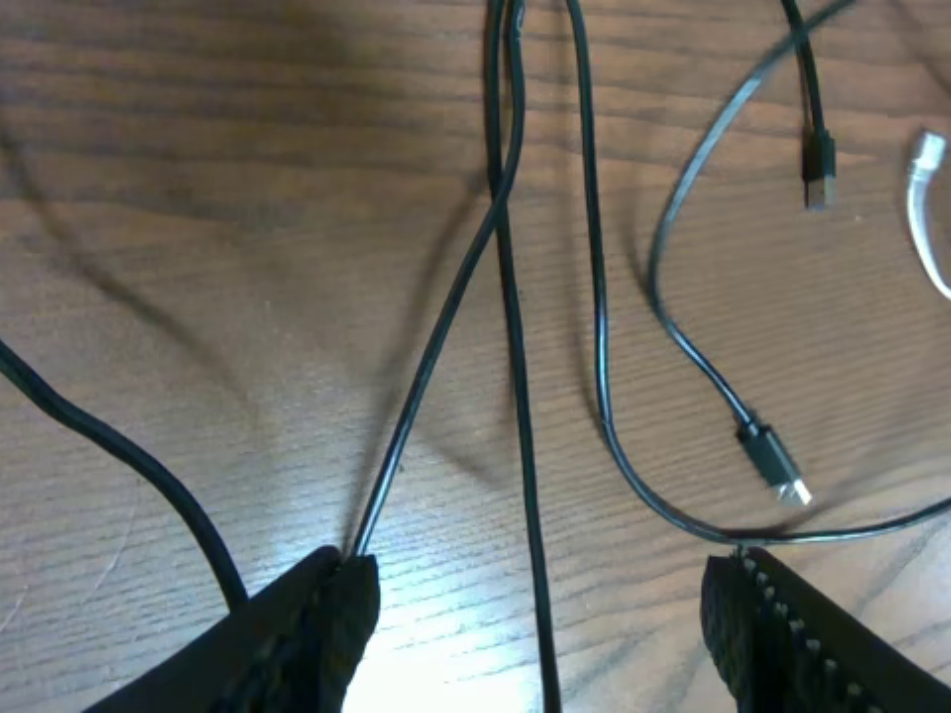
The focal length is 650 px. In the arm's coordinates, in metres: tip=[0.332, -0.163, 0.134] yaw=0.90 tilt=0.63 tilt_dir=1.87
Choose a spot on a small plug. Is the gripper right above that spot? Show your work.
Small plug: at (765, 448)
Where the gripper would land: (386, 473)
Offset right in the picture ≈ 0.163 m
Offset up in the picture ≈ 0.005 m
Picture right, in the arm's axes = (cos(yaw), sin(yaw)) = (cos(0.90), sin(0.90)) = (0.622, 0.783)
Picture up, in the arm's axes = (-sin(yaw), cos(yaw)) = (-0.783, 0.622)
Move = offset right × picture right + offset up × picture up = 0.163 × (0.622, 0.783) + 0.005 × (-0.783, 0.622) = (0.097, 0.131) m
Target = tip + move = (0.332, -0.163) + (0.097, 0.131) = (0.429, -0.032) m
Distance to move = √(0.097² + 0.131²) = 0.163 m
Lined up (within 0.02 m)? 0.163 ≥ 0.02, so no
